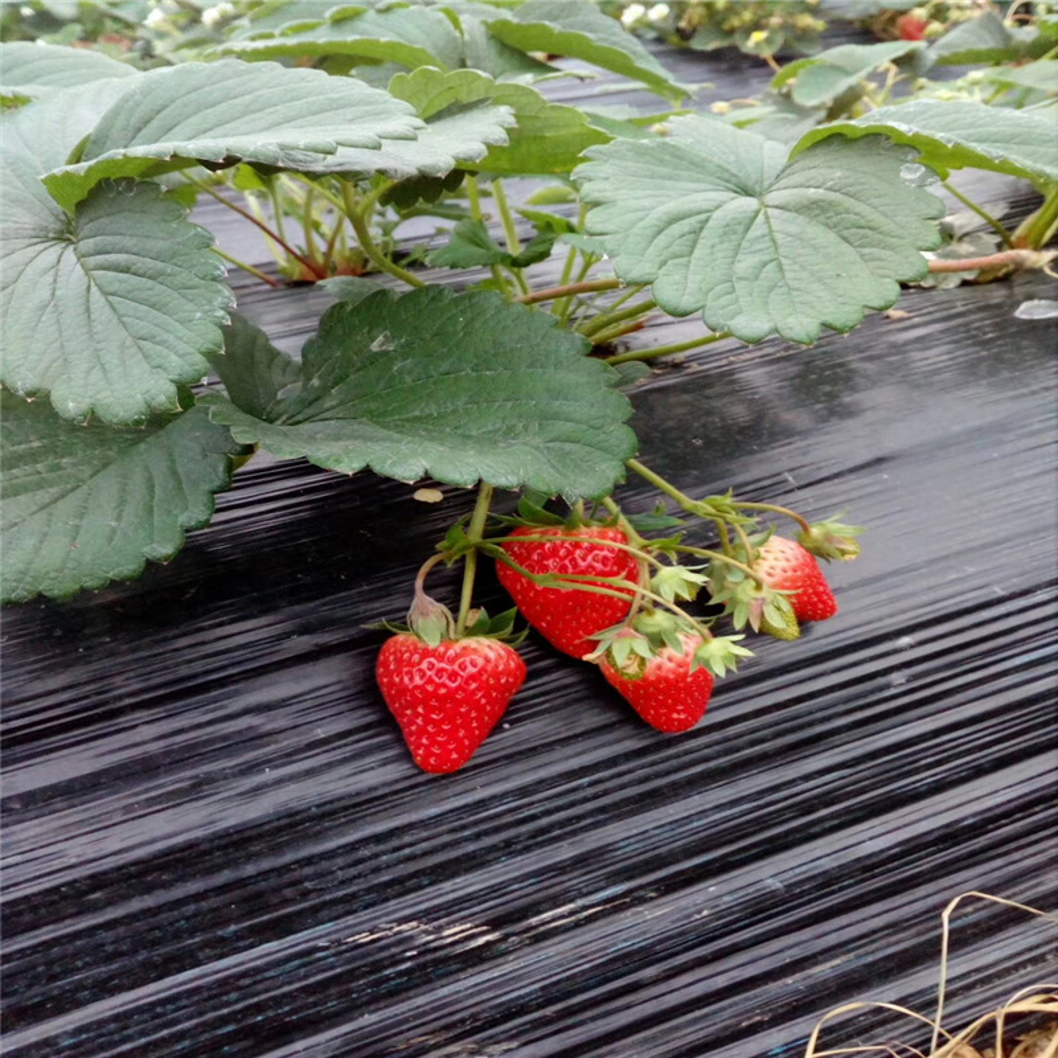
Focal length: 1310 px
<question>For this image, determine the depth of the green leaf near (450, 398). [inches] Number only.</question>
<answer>12.8</answer>
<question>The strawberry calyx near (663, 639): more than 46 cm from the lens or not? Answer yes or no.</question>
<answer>no</answer>
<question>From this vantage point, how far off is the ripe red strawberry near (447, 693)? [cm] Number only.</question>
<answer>31.9</answer>
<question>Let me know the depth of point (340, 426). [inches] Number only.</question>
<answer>12.7</answer>
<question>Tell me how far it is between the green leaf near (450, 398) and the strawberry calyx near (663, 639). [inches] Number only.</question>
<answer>3.1</answer>
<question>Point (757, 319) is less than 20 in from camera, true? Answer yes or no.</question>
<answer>yes</answer>
